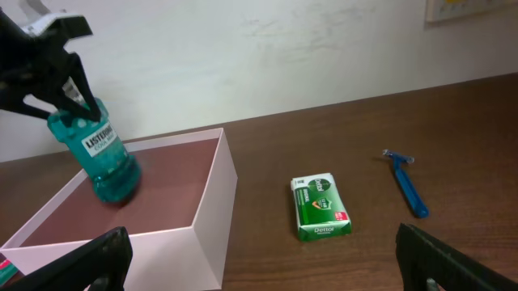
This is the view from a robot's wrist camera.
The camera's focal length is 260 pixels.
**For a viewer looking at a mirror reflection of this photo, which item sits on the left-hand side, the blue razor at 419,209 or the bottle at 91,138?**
The blue razor

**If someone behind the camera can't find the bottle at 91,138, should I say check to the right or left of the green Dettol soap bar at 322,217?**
Left

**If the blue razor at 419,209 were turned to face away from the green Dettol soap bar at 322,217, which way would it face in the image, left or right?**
Right

